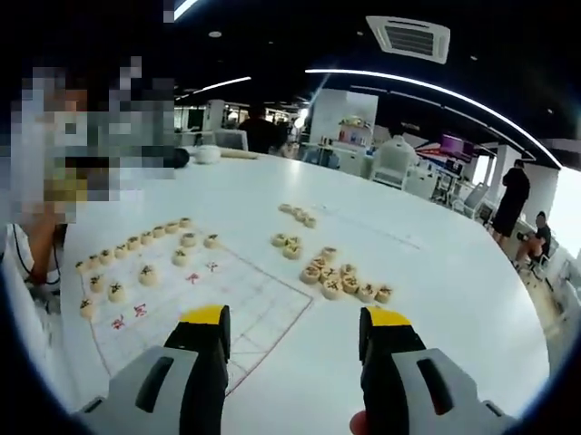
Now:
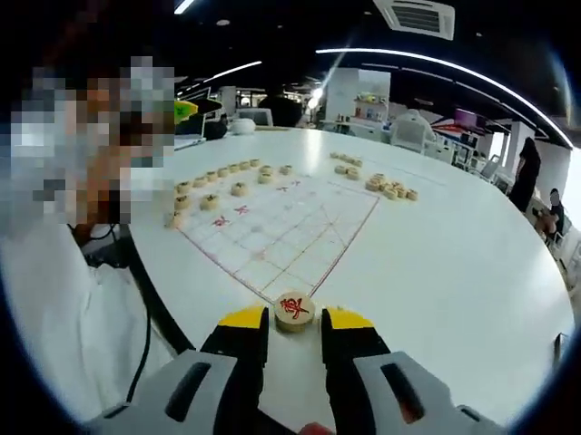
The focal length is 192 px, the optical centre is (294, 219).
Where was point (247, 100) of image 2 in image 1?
[235, 115]
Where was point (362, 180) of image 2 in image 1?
[302, 261]
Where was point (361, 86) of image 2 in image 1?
[348, 109]
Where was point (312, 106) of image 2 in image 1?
[298, 126]
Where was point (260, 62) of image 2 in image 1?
[250, 78]
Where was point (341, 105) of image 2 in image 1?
[326, 128]
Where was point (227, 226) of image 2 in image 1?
[122, 331]
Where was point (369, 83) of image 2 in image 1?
[355, 106]
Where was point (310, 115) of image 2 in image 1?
[295, 135]
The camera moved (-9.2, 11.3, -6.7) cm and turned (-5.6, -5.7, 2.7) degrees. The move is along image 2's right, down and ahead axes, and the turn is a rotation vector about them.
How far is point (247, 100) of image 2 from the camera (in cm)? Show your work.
Match in image 1: (235, 115)
Lens distortion: too large to triangulate
Depth by eye ≈ 454.0 cm
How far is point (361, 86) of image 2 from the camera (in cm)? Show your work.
Match in image 1: (348, 109)
Lens distortion: too large to triangulate
Depth by eye ≈ 328.0 cm
